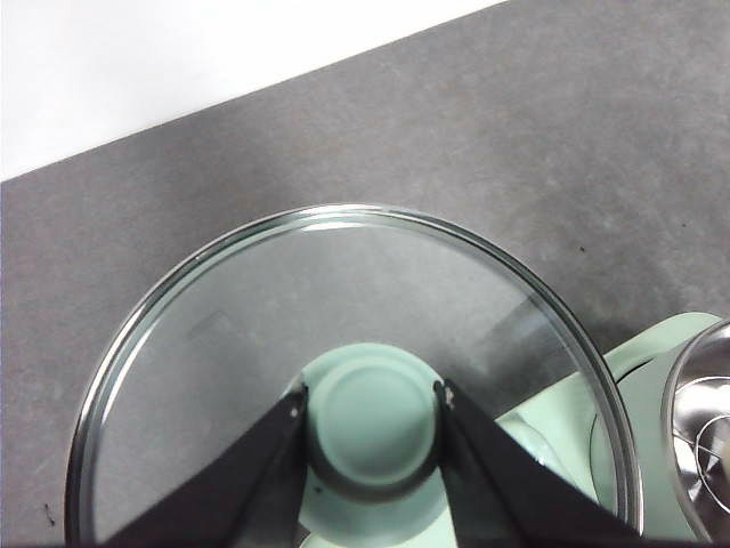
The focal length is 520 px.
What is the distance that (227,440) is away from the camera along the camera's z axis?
1.238 feet

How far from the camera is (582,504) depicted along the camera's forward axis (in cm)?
7.3

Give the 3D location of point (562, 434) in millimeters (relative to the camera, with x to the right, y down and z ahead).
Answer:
(123, 104, 339)

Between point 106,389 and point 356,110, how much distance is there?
1.359 feet

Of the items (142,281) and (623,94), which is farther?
(623,94)

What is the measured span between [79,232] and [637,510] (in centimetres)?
44.2

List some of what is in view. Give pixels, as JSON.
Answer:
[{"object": "glass lid", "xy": [229, 344]}]

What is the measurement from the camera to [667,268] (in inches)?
17.88

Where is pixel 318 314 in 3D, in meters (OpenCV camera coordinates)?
(-0.043, 0.032, 0.409)

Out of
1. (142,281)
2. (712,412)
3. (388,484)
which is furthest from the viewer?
(142,281)

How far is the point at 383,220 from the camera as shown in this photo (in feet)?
0.571

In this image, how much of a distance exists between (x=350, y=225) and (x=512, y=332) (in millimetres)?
264

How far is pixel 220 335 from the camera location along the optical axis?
0.387m

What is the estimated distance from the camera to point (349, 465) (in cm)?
9.8

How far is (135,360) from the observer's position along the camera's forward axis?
152mm

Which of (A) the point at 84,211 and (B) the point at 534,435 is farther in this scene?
(A) the point at 84,211

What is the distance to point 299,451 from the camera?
0.343 feet

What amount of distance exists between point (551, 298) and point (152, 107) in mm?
421
